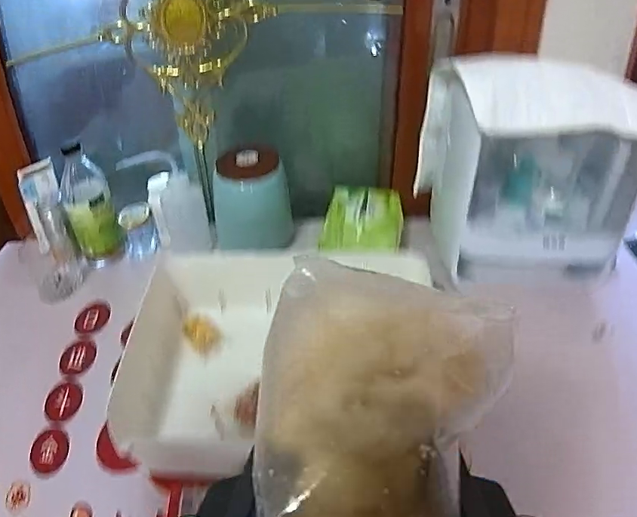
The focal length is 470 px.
The camera sees pixel column 302, row 192 at a depth of 75 centimeters.
Looking through the camera, pixel column 132, row 410 is about 42 centimeters away.
The front-to-back separation from pixel column 89, row 512 back to pixel column 20, row 289 is 26 centimeters.
From the viewpoint of this photo, pixel column 504, row 512 is 8 centimeters away.
distance from pixel column 20, row 289 to pixel column 132, row 410 is roughly 39 centimeters
Comparing pixel column 33, row 314 with pixel column 544, row 471, the nearer to the camera is pixel column 544, row 471.
